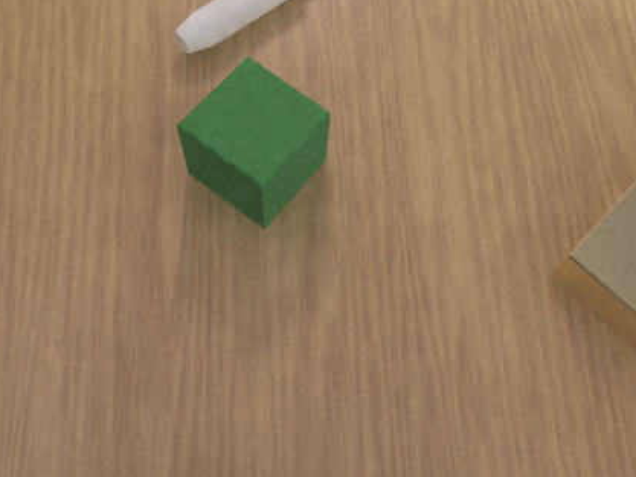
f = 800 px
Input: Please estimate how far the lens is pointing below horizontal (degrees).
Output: 68°.
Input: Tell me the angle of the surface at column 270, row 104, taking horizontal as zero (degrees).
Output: 0°.
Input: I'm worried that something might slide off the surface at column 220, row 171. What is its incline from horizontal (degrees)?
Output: 90°.
